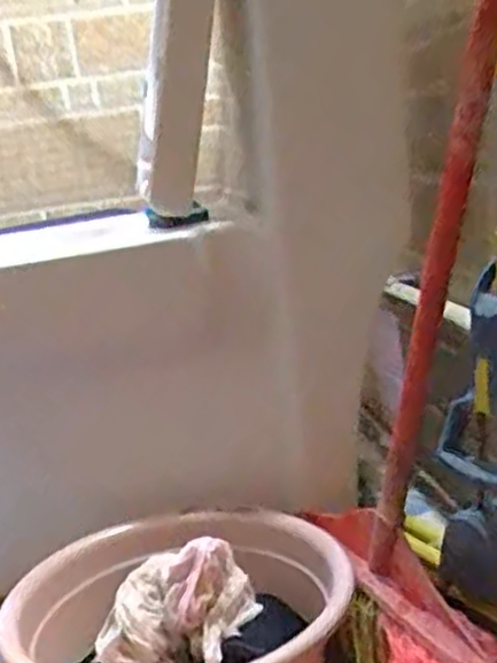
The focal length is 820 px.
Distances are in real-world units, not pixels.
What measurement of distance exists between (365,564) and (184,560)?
0.162 metres

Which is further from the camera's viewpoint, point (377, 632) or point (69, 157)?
point (69, 157)

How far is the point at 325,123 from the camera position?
1.019 meters

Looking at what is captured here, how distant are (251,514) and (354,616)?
15.1cm

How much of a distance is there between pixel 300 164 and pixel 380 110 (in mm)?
154

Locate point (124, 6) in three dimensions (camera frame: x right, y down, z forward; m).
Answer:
(-0.195, -0.508, 1.331)

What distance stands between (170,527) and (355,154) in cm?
48.9

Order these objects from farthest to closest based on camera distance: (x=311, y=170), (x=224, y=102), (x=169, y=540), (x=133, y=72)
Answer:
(x=133, y=72) > (x=224, y=102) > (x=311, y=170) > (x=169, y=540)

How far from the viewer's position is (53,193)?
137.2 centimetres

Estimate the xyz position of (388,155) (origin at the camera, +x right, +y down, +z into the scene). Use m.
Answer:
(0.157, -0.196, 0.936)

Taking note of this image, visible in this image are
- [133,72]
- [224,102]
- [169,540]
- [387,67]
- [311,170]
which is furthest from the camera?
[133,72]

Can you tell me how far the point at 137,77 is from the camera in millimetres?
1351

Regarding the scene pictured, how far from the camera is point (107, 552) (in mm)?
797

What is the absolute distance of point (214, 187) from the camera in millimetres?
1260

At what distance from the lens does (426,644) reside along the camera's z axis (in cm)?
60.8

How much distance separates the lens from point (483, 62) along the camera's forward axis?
2.049 feet

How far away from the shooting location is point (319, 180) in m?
1.042

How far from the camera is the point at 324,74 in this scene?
98.8cm

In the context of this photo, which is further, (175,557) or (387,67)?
(387,67)

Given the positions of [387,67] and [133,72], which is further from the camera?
[133,72]

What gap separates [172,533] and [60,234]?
0.483 metres

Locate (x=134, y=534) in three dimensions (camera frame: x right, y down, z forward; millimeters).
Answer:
(-115, 206, 810)

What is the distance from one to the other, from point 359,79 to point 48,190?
2.056ft
